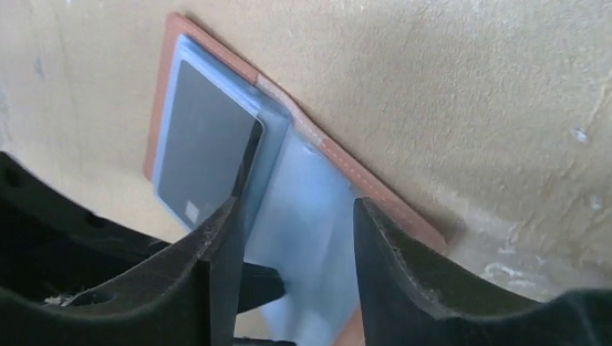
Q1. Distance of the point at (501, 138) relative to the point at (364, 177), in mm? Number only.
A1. 53

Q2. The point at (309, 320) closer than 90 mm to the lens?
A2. No

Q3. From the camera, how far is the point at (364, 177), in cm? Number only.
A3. 17.9

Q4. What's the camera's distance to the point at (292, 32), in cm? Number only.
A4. 18.2

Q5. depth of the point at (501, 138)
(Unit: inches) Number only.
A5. 5.6

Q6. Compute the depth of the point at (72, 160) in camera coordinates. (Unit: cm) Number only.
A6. 36.1

